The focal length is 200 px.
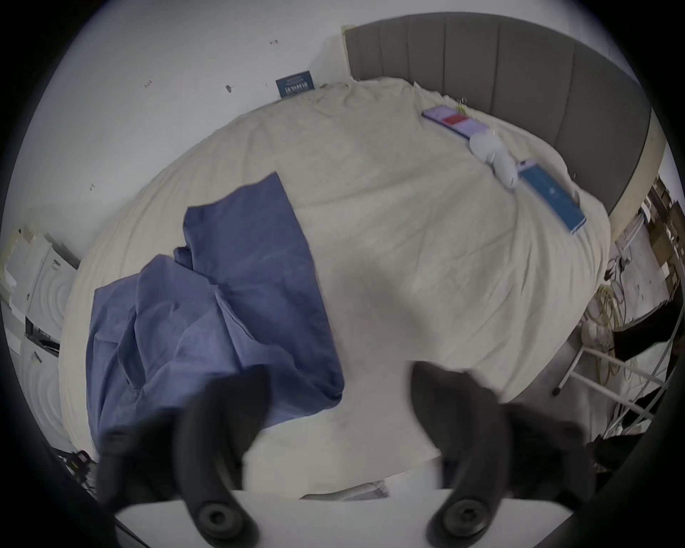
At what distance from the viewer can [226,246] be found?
230 mm

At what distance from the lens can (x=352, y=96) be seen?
1.500 feet

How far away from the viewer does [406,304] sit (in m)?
0.170

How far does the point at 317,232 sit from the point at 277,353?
0.135 meters

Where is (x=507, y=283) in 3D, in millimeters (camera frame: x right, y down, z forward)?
(163, 9, 157)

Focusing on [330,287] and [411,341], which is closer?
[411,341]

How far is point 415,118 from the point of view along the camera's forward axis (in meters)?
0.327

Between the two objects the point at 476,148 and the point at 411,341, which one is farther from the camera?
the point at 476,148

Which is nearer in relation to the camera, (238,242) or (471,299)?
(471,299)

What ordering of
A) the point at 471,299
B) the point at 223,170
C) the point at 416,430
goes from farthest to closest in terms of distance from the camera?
the point at 223,170 > the point at 471,299 > the point at 416,430

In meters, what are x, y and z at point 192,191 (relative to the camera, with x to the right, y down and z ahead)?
(-0.337, -0.187, 0.349)

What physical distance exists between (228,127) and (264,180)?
0.664 meters

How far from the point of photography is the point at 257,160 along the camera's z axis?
1.122 feet

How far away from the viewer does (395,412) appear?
0.132m

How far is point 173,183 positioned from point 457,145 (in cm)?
72.3

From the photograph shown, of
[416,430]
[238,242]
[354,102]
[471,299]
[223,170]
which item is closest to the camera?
[416,430]

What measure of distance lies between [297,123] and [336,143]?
201 millimetres

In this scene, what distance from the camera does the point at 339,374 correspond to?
0.151 meters

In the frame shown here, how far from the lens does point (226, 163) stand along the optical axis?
0.374 m

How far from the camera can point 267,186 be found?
0.279 meters

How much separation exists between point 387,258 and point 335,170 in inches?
6.66

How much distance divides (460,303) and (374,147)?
27.0 centimetres

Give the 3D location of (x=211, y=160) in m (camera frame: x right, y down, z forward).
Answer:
(-0.356, -0.310, 0.419)
